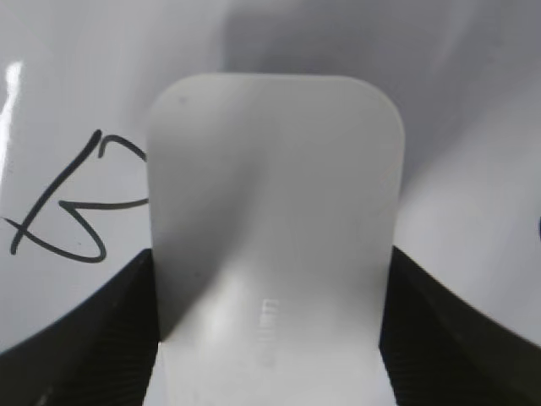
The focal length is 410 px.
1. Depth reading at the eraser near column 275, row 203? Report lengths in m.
0.103
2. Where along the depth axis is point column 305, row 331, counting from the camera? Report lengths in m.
0.112
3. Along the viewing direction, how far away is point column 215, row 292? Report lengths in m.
0.109
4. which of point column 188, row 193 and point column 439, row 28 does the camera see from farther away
point column 439, row 28
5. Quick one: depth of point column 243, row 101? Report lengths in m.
0.097
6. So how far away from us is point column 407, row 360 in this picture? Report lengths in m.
0.095
